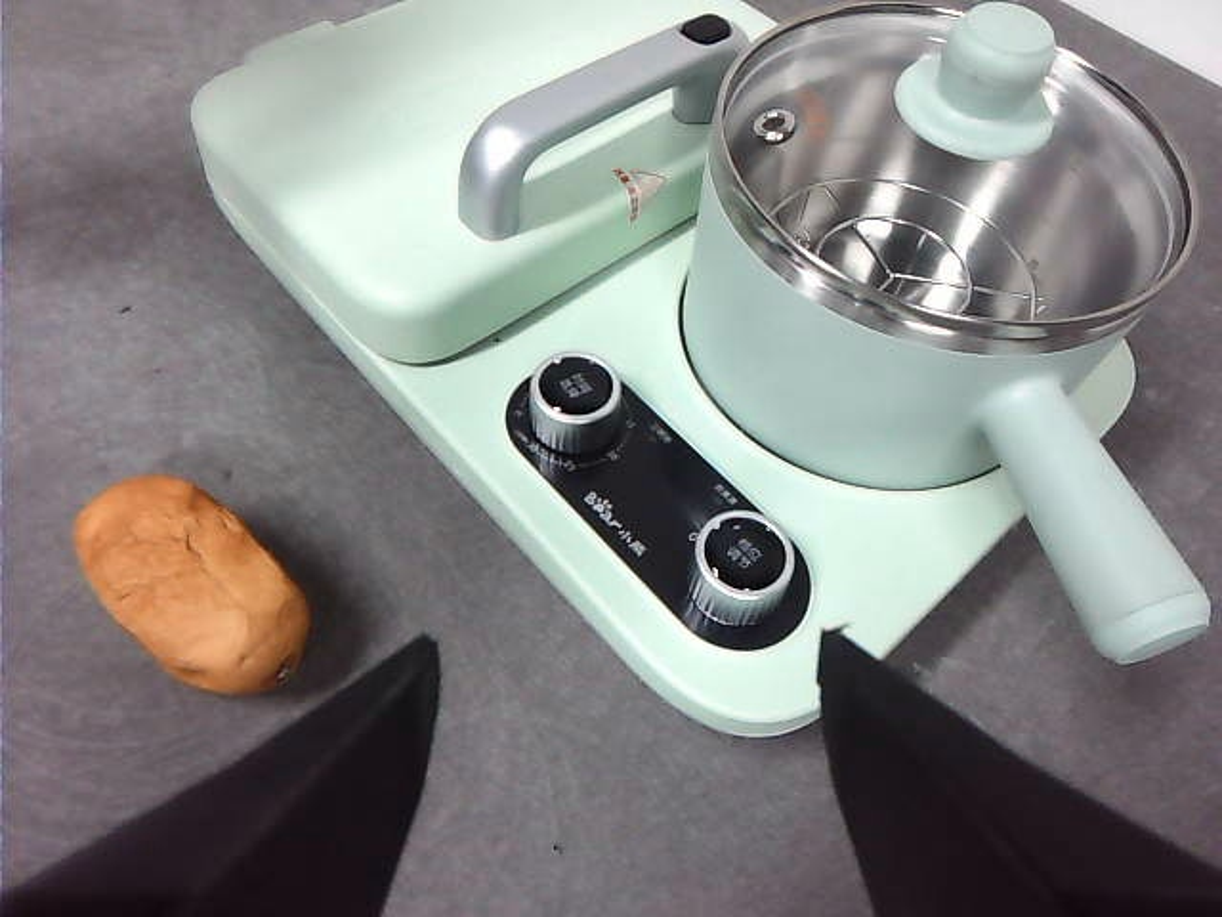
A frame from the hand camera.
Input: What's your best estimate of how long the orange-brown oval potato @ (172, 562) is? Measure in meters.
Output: Roughly 0.09m at its longest.
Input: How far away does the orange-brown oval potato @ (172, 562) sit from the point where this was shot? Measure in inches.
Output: 12in.
